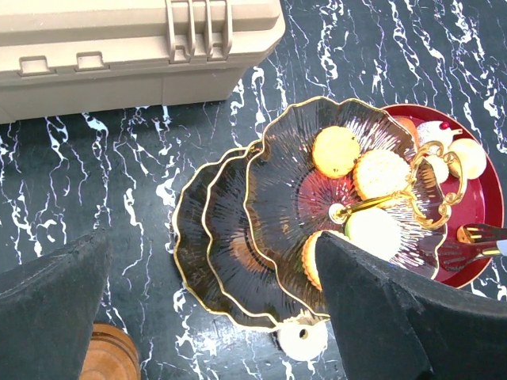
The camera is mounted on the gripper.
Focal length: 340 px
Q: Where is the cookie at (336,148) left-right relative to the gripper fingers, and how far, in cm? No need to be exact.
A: Should be 10cm to the right.
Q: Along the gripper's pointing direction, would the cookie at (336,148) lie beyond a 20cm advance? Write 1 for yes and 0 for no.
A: 0
